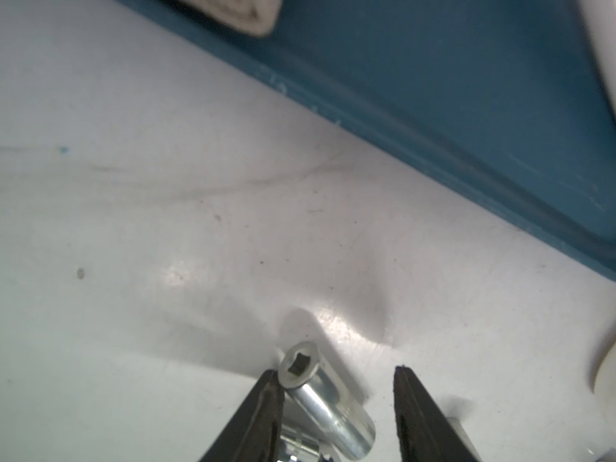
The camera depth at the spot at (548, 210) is 83 mm.
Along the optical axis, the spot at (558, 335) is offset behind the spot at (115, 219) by 39 mm.
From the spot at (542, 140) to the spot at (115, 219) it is 126 mm.
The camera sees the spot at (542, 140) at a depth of 76 mm.
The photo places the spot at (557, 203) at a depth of 84 mm.
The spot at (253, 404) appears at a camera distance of 73 mm.
